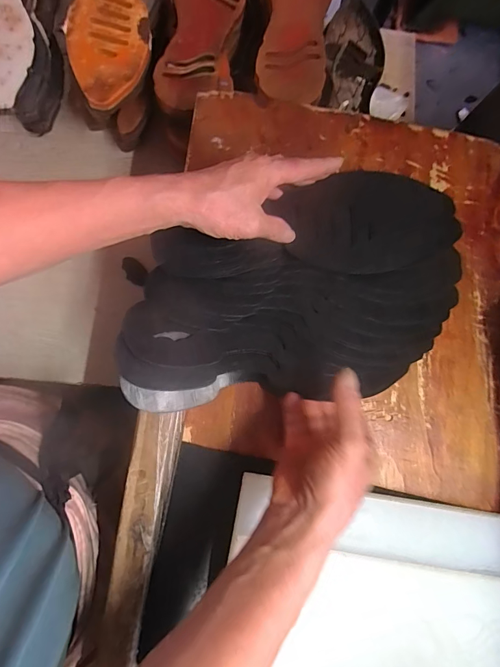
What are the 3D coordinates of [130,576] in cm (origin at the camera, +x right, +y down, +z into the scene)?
(-10.9, 22.2, 33.8)

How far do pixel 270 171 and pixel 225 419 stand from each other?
23.9 cm

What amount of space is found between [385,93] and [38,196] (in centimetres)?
64.5

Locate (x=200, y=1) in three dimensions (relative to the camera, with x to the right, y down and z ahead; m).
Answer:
(-0.066, -0.445, 0.508)

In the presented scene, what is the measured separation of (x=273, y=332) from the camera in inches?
14.93

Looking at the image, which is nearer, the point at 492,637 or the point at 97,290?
the point at 492,637

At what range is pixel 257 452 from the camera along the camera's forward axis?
382 millimetres

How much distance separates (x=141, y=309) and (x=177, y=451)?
0.15 m

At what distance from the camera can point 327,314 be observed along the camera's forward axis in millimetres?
385

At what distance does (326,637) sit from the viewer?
0.33 meters

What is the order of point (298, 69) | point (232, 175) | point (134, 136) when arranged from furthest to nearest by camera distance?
point (134, 136) → point (298, 69) → point (232, 175)

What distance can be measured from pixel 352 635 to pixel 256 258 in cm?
35.7

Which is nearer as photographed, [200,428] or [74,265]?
[200,428]

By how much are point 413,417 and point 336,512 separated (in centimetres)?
17.9

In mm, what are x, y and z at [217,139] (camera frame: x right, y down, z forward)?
(-36, -212, 413)

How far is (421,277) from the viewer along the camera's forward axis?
0.41 m

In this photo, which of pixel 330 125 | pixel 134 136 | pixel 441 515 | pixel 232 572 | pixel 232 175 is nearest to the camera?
pixel 232 572

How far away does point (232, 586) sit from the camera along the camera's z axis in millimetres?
268

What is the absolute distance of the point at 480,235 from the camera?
43.2 centimetres

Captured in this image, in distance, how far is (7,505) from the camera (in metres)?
0.28

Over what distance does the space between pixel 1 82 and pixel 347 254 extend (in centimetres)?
49.0

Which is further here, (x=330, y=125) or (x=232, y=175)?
(x=330, y=125)

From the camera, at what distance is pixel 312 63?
49.2 cm
